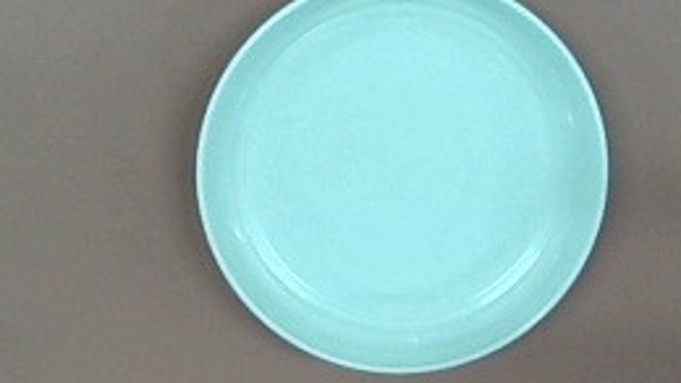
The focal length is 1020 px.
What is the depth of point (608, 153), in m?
0.513
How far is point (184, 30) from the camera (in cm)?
49.3
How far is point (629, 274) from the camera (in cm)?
53.3
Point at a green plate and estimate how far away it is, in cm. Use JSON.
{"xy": [402, 171], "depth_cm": 51.1}
